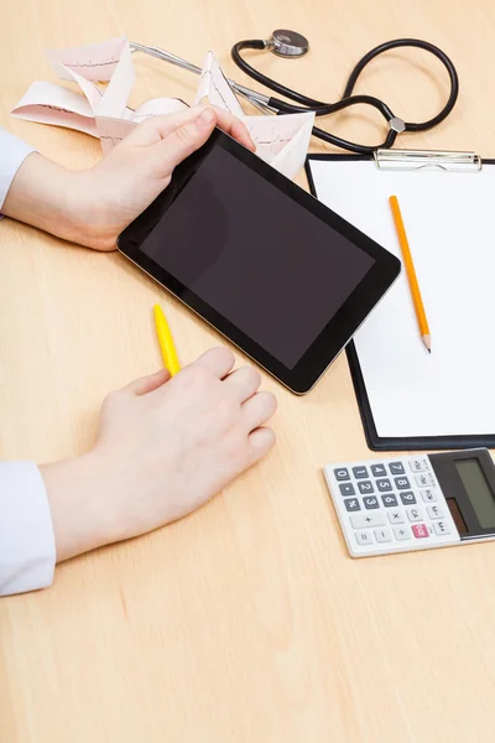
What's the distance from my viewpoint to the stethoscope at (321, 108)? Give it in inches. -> 52.3 inches
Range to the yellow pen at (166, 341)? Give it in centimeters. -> 111.2 centimeters
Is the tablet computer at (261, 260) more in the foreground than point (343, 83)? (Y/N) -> Y
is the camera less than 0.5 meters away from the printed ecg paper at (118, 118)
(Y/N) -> N
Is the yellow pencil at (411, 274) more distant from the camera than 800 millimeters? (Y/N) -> Y
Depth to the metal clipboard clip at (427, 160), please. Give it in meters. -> 1.312 meters
